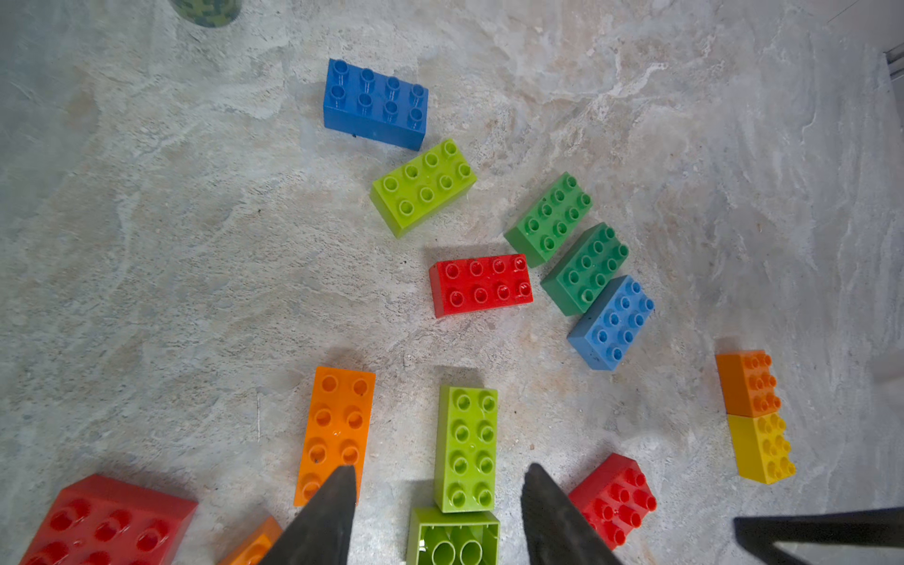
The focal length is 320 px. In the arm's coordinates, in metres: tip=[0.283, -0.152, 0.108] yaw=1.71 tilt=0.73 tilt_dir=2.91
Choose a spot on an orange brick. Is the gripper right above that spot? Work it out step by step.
Orange brick: pixel (343, 389)
Spot straight below the gripper: (389, 421)
Offset right in the picture ≈ -0.027 m
Offset up in the picture ≈ 0.019 m
Picture right, in the arm's axes = (cos(yaw), sin(yaw)) = (cos(1.71), sin(1.71)) = (-0.139, 0.990)
Picture up, in the arm's axes = (-sin(yaw), cos(yaw)) = (-0.990, -0.139)
Move = offset right * picture right + offset up * picture up = -0.027 * (-0.139, 0.990) + 0.019 * (-0.990, -0.139) = (-0.015, -0.029) m
Goal = tip + move = (0.283, -0.152) + (-0.015, -0.029) = (0.268, -0.181) m
Distance to move = sqrt((-0.015)^2 + (-0.029)^2) = 0.033 m
Lined up (within 0.02 m)? 0.033 >= 0.02, so no
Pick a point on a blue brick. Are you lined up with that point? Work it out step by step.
Blue brick: pixel (375, 107)
Spot straight below the gripper: (389, 421)
Offset right in the picture ≈ -0.018 m
Offset up in the picture ≈ 0.175 m
Picture right, in the arm's axes = (cos(yaw), sin(yaw)) = (cos(1.71), sin(1.71)) = (-0.139, 0.990)
Picture up, in the arm's axes = (-sin(yaw), cos(yaw)) = (-0.990, -0.139)
Move = offset right * picture right + offset up * picture up = -0.018 * (-0.139, 0.990) + 0.175 * (-0.990, -0.139) = (-0.171, -0.042) m
Goal = tip + move = (0.283, -0.152) + (-0.171, -0.042) = (0.112, -0.194) m
Distance to move = sqrt((-0.171)^2 + (-0.042)^2) = 0.176 m
Lined up (within 0.02 m)? 0.176 >= 0.02, so no
